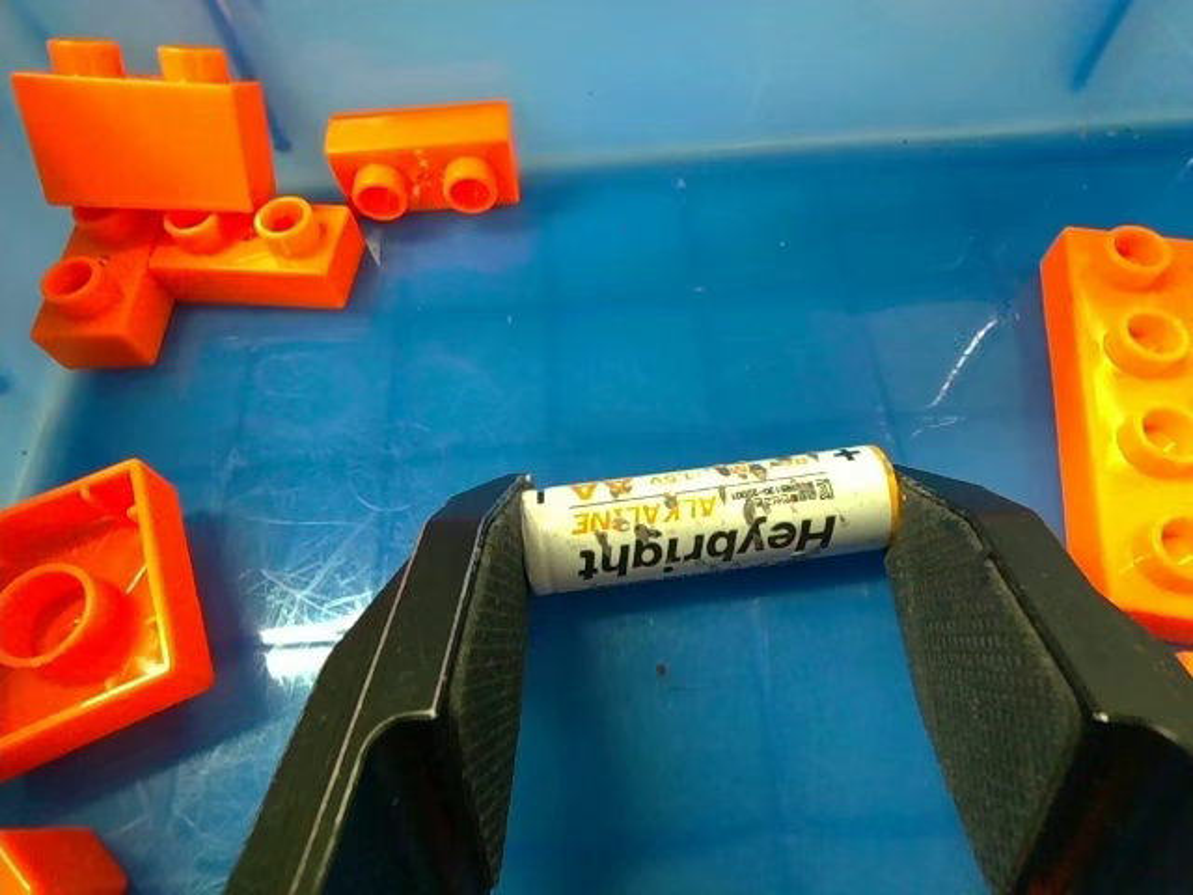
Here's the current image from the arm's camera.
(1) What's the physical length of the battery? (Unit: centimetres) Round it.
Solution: 5
